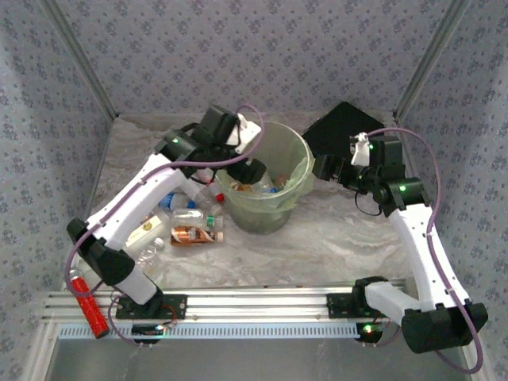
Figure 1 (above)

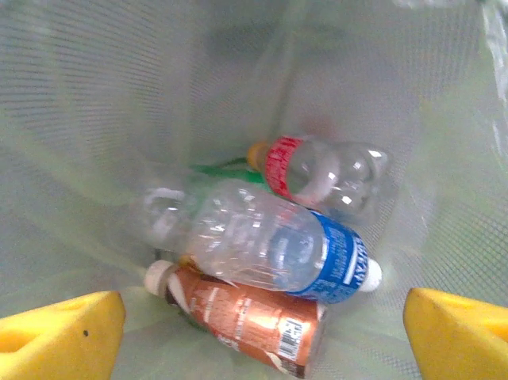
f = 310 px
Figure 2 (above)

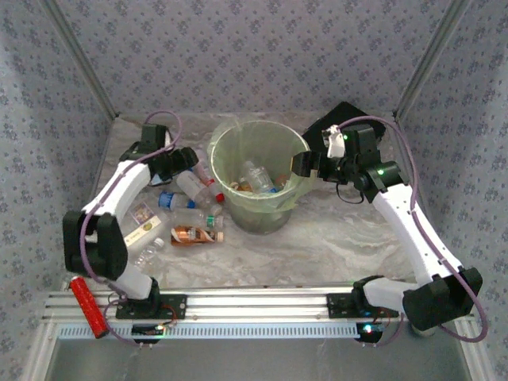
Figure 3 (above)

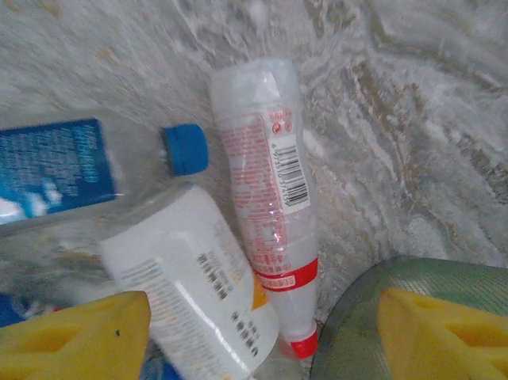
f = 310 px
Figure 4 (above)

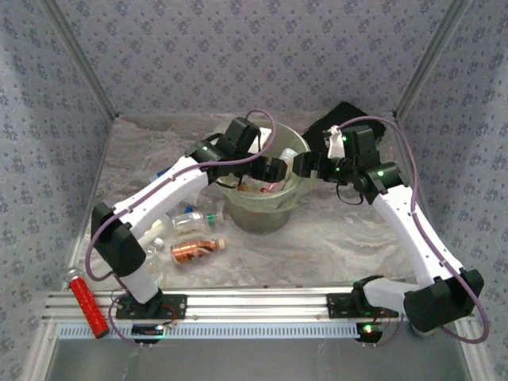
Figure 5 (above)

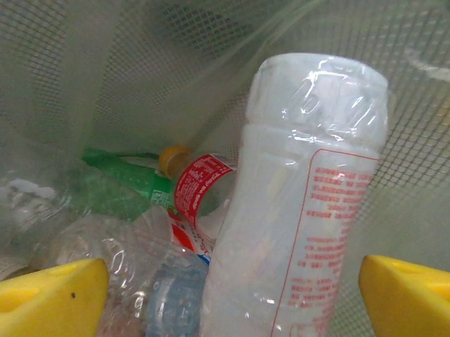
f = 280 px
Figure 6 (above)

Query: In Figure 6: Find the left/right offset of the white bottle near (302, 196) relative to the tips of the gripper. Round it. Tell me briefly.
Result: Just about 2 centimetres right.
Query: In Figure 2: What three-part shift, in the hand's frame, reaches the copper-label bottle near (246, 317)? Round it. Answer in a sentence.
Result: The move is 1 centimetre left, 12 centimetres down and 10 centimetres forward.
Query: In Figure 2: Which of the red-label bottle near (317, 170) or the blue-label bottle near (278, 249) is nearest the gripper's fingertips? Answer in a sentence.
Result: I'd say the blue-label bottle.
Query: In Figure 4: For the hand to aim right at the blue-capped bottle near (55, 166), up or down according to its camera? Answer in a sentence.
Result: Shift up.
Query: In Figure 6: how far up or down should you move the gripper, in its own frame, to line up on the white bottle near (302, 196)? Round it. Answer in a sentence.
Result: You need 3 centimetres up.
